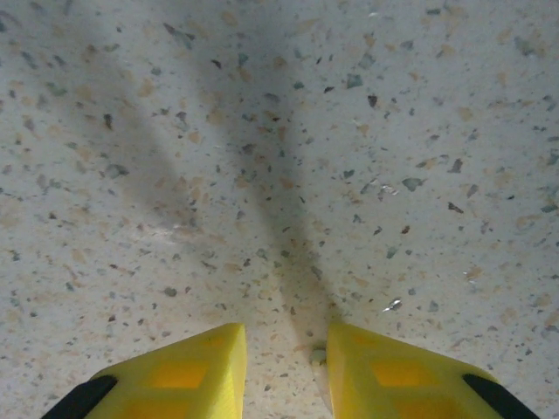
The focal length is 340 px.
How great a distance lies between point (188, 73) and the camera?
7.3 cm

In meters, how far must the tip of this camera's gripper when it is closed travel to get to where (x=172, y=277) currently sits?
0.036

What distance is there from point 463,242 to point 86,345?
0.116m

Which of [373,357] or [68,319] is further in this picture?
[68,319]

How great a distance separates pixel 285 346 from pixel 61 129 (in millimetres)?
83

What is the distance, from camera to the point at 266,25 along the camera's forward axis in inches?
2.68

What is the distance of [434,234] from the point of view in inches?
3.26

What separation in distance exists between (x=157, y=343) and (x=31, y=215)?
52mm

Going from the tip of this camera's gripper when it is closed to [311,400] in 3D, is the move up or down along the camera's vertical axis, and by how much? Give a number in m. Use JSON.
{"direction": "down", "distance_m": 0.026}

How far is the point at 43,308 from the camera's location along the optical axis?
0.105 m

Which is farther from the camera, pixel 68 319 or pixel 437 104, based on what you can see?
pixel 68 319

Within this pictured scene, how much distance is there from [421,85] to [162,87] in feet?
0.180

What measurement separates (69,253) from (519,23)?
119mm

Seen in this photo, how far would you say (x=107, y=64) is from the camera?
0.074m

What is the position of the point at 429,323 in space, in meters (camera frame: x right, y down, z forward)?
(0.041, 0.030, 0.093)

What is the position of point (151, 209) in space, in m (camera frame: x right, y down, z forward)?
(-0.033, -0.001, 0.087)

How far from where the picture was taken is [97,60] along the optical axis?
7.4 cm

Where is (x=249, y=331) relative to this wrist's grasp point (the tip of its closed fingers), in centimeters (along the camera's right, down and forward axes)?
(-1.1, 0.0, 0.7)

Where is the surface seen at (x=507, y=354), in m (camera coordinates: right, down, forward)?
(0.064, 0.040, 0.095)

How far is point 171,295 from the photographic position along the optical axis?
3.85 inches

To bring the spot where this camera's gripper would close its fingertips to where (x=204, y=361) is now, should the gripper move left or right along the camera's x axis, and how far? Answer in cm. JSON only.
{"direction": "left", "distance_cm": 1.7}

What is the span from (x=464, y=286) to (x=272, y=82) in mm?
70

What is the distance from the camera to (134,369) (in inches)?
2.60

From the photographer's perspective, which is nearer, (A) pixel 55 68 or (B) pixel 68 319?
(A) pixel 55 68

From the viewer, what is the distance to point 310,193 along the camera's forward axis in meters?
0.081
